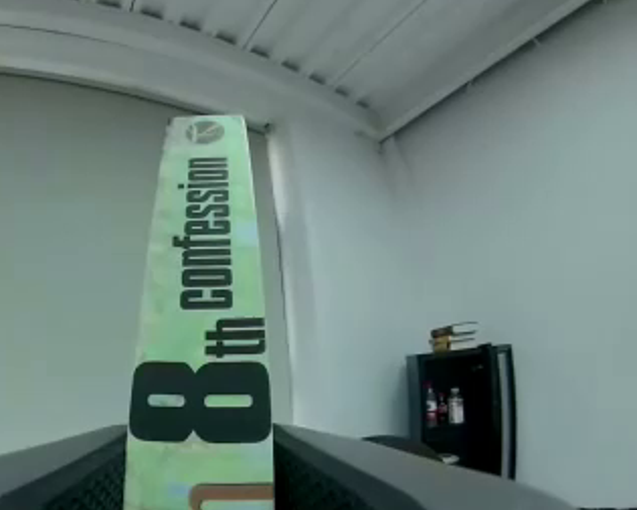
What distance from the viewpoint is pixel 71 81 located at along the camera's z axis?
3.866 ft

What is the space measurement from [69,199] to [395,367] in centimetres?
204.6

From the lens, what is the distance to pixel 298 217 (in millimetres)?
1767

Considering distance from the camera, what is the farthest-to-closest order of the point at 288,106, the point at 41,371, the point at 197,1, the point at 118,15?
the point at 288,106, the point at 197,1, the point at 118,15, the point at 41,371

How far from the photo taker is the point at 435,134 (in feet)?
7.854

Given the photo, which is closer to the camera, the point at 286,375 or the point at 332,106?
the point at 286,375

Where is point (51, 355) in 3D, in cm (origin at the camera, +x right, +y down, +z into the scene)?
(-100.7, 39.8, 83.2)

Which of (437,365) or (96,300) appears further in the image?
(437,365)

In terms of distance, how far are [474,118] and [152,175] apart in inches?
86.82

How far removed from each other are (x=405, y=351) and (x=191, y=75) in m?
2.180

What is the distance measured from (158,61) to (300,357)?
72.88 inches

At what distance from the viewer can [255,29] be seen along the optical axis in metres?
1.659

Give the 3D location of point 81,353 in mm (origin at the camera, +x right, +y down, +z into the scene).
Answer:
(-920, 402, 923)

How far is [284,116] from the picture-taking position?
1.990 meters

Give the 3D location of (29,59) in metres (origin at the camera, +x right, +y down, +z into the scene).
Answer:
(-1.373, -1.091, 0.949)

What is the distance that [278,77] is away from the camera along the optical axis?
1875 mm

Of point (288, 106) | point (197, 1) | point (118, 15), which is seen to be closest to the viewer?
point (118, 15)

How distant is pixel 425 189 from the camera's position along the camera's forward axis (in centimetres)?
241.8

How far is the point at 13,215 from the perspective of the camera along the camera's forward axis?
0.845m

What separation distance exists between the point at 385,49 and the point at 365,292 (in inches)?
65.09

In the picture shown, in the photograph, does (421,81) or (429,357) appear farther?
(421,81)

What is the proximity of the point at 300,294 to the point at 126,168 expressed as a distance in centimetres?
113.7

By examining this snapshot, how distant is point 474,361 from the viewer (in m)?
1.594
